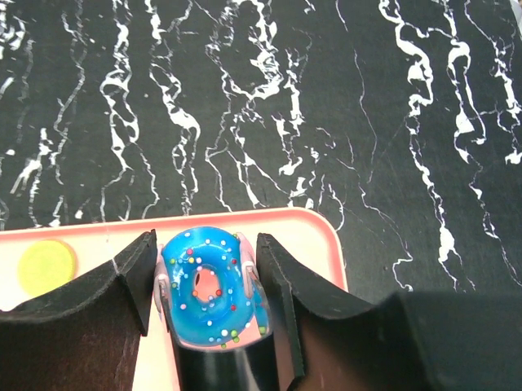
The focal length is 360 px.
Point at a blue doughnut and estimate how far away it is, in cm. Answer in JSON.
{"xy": [210, 321], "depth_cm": 19.3}
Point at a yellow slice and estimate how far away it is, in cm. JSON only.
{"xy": [47, 265], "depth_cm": 27.6}
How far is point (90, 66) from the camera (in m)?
0.337
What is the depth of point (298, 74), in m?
0.326
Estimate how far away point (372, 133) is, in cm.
30.7
